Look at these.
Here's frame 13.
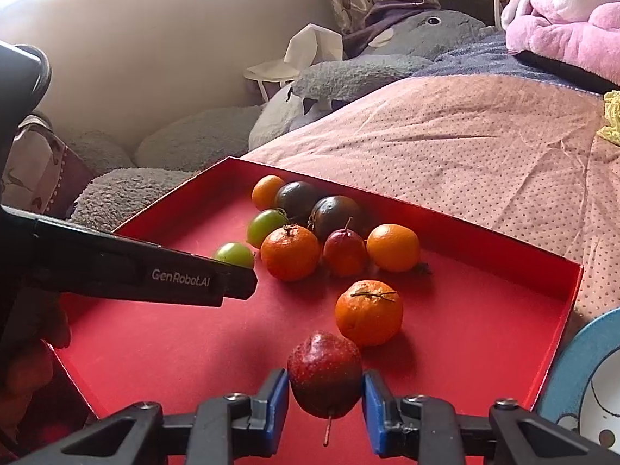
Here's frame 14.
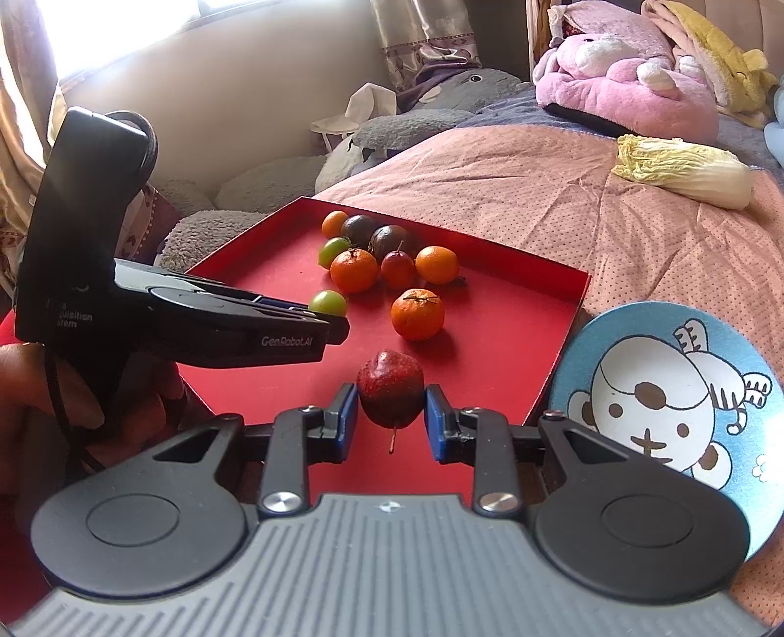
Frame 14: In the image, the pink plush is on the right.
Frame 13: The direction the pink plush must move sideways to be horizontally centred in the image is left.
